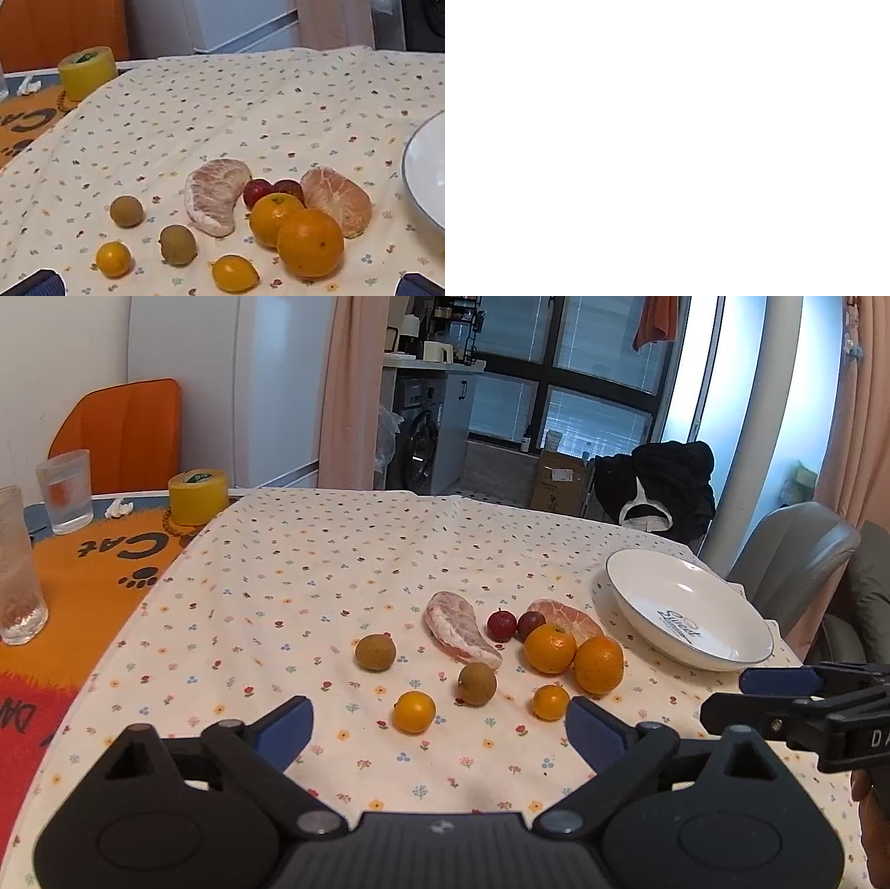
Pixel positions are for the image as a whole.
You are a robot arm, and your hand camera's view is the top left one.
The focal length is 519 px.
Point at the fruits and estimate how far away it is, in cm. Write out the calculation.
Location: (215, 193)
Edge pixels: (185, 186), (237, 202)
Apparent span = sqrt((237 - 185)^2 + (202 - 186)^2) = 54 px
True span ≈ 4.3 cm
Distance from the camera = focal length * true span / apparent span = 519 * 4.3 / 54 = 41.3 cm
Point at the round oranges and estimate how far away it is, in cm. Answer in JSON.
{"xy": [310, 243], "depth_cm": 30.5}
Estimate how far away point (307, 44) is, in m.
1.37
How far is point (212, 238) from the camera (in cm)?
37.7
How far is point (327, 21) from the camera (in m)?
1.36
